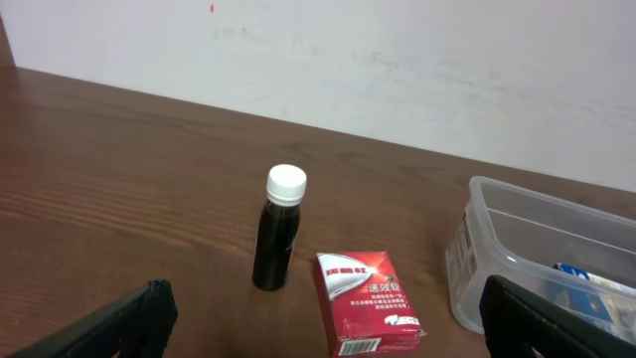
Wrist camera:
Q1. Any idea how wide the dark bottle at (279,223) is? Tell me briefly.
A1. roughly 2.9 cm

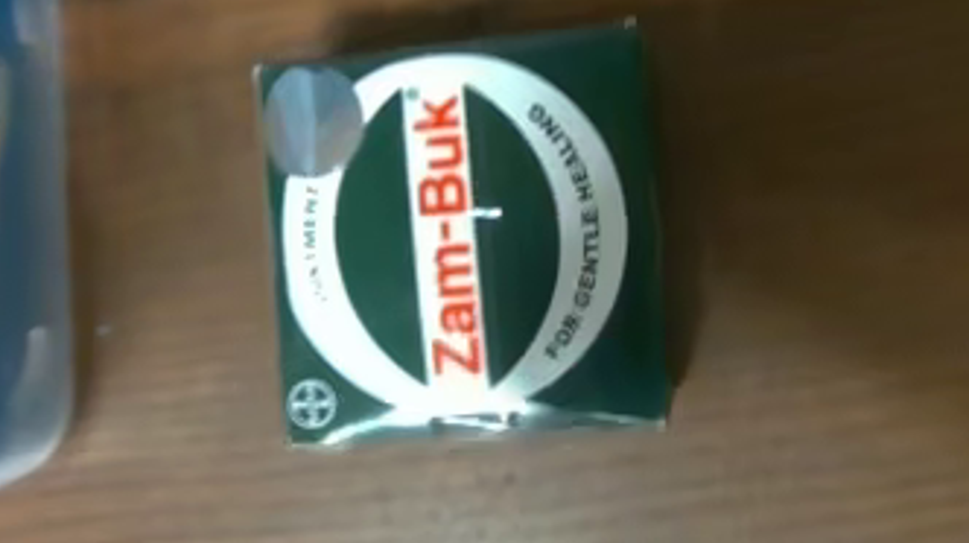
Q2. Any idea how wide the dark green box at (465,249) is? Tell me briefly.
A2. roughly 6.1 cm

